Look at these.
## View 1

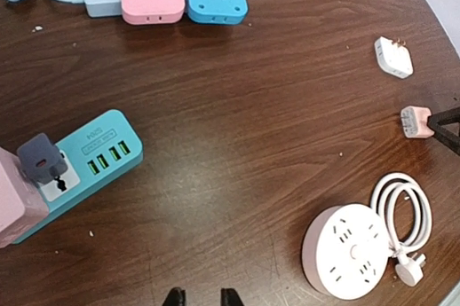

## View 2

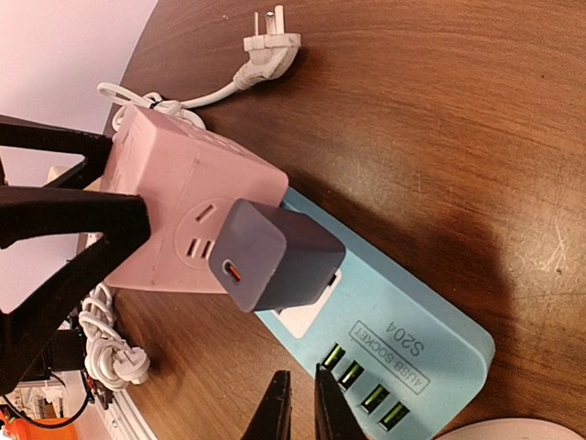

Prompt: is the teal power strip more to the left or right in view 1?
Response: left

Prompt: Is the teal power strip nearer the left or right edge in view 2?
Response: right

